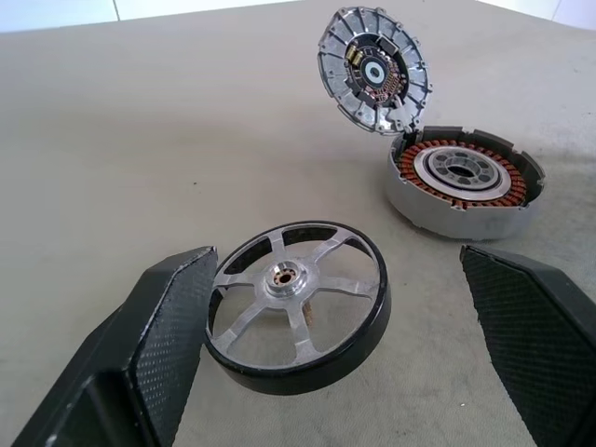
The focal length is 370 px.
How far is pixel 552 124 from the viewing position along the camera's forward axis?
0.977ft

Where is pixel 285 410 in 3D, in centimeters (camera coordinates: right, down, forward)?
(-0.5, 6.7, 13.5)

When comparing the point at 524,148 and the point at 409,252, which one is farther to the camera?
the point at 524,148

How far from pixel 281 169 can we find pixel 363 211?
6.2 centimetres

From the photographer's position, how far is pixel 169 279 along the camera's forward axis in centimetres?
7.4

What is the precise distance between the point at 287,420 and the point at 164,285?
8.7 cm

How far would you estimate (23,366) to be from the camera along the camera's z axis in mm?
148

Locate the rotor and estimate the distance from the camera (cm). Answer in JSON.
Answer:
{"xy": [296, 305], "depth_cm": 13.4}

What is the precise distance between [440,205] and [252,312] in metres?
0.116

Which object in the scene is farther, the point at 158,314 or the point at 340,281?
the point at 340,281

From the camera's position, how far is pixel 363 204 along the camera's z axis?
218 mm

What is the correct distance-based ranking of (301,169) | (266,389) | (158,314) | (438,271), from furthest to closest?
1. (301,169)
2. (438,271)
3. (266,389)
4. (158,314)

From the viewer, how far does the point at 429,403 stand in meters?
0.135

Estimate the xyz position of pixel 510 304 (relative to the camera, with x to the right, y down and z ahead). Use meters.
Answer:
(0.046, 0.017, 0.079)

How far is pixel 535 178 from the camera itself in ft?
0.683

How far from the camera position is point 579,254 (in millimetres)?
192

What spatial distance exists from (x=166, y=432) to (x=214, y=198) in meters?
0.165

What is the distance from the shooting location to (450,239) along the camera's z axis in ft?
0.656
